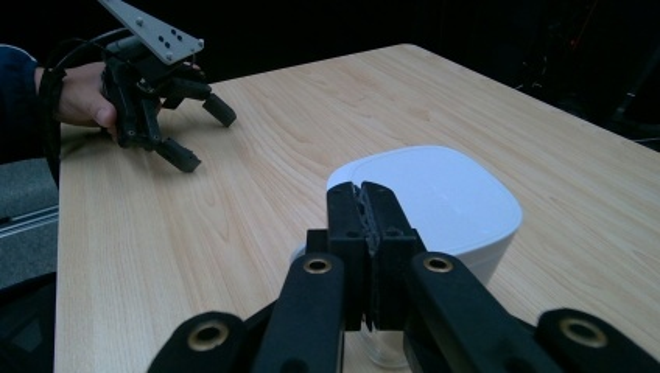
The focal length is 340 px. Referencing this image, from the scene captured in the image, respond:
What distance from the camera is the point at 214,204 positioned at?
1.054ft

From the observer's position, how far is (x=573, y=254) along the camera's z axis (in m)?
0.280

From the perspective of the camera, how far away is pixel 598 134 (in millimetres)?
425

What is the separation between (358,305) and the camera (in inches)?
3.17

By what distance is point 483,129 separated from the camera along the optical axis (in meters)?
0.430

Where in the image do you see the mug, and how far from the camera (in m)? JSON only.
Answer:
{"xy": [385, 352], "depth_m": 0.215}

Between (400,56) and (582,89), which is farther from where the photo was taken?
(582,89)

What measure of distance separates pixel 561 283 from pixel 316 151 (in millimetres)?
260

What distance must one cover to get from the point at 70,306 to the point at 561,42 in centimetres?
204.3

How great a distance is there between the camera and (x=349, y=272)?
80mm

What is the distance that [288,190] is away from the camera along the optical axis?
338 millimetres

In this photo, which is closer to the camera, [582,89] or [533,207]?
[533,207]

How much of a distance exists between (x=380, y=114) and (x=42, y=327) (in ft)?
1.367

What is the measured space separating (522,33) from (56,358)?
1.957 meters

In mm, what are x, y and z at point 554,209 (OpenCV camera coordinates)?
(216, 22, 322)

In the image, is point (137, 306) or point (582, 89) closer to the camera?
point (137, 306)

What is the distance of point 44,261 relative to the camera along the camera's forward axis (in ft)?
3.537

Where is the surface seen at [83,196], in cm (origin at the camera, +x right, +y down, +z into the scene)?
(-23.9, 1.0, 32.6)
